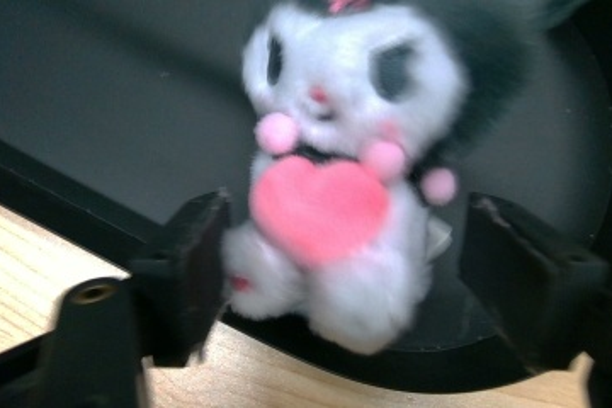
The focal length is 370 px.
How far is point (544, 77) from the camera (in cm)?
13.2
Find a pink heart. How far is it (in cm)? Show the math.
Position in the image: (320, 204)
Opposite edges: (277, 163), (360, 246)
Apparent span = sqrt((360 - 277)^2 + (246 - 163)^2) = 117 px
Physical span: about 2.3 cm
Depth = focal length * physical span / apparent span = 370 * 2.3 / 117 = 7.3 cm
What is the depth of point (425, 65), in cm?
8.1
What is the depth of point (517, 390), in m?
0.13
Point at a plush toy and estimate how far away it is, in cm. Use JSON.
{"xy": [383, 79], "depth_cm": 7.8}
